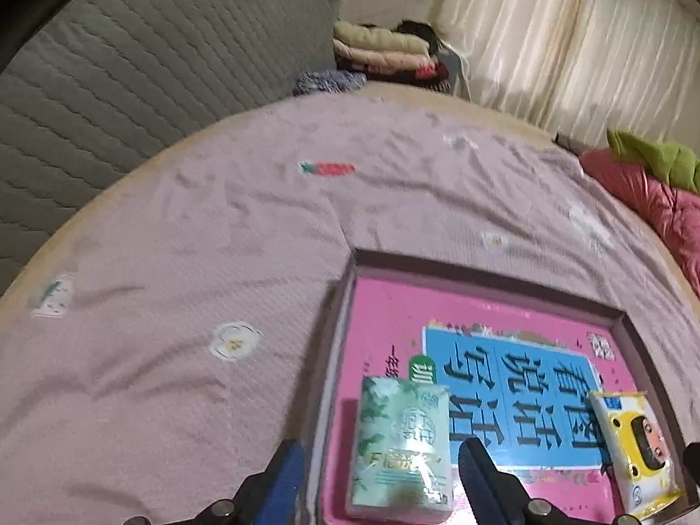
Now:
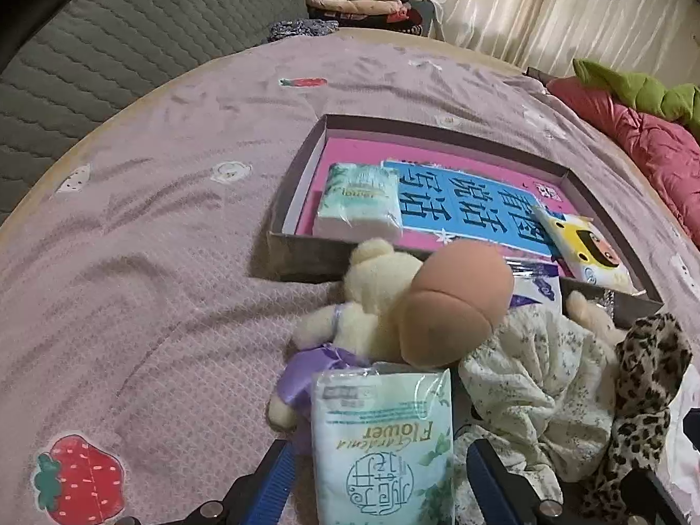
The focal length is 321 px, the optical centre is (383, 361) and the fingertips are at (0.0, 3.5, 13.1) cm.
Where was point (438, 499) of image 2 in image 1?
out of view
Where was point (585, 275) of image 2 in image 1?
[632, 496]
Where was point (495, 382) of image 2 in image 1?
out of view
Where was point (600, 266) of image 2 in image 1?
[648, 474]
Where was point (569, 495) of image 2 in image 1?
out of view
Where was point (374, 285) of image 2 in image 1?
out of view
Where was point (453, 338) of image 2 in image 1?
out of view
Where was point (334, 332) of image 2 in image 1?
out of view
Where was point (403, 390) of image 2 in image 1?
out of view
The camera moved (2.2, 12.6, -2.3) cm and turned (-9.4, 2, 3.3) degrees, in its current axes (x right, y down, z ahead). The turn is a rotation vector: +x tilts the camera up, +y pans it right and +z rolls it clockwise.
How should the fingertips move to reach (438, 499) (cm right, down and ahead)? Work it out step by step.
In image 1: out of view, so can't triangulate
Depth ≈ 11.8 cm
Right of the camera ≈ 2.2 cm
Down from the camera ≈ 5.5 cm
Offset = (right, down, depth) - fingertips = (2.2, 5.5, 11.8) - (0.0, 3.5, 13.1) = (2.2, 2.0, -1.3) cm
Between the fingers? maybe
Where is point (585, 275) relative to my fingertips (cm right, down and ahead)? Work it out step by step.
In image 1: (632, 496)
Lens distortion: too large to triangulate
Depth ≈ 20.7 cm
Right of the camera ≈ 15.7 cm
Down from the camera ≈ -6.7 cm
Offset = (right, down, depth) - fingertips = (15.7, -6.7, 20.7) - (0.0, 3.5, 13.1) = (15.7, -10.2, 7.6) cm
Between the fingers? no
